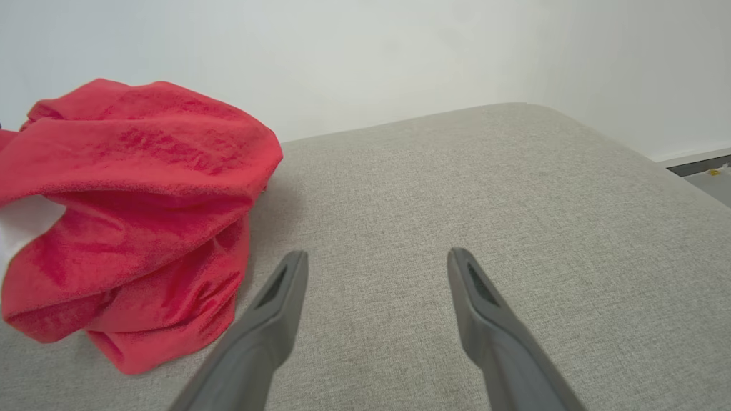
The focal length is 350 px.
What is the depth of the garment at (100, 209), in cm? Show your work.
Actual size ≈ 15.7 cm
Edges: (51, 343), (147, 85)
Apparent size = √((147 - 51)² + (343 - 85)²) = 275 px
Depth = focal length × actual size / apparent size = 350 × 15.7 / 275 = 20.0 cm
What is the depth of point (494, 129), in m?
0.41
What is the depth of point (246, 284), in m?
0.25
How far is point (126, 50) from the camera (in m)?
0.53
